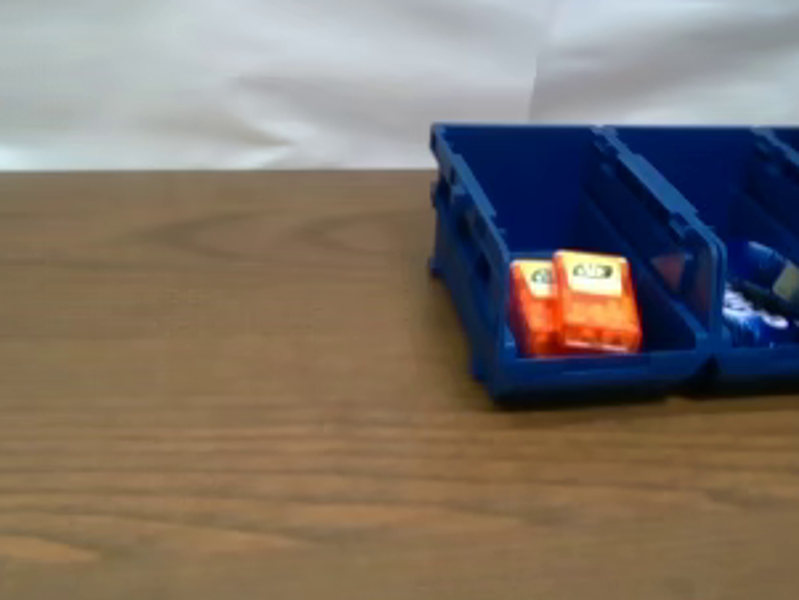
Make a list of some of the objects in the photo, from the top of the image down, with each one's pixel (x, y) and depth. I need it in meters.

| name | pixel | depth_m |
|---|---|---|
| blue plastic bin | [500, 192] | 0.496 |
| orange snack box | [532, 293] | 0.405 |
| orange snack box | [595, 298] | 0.397 |

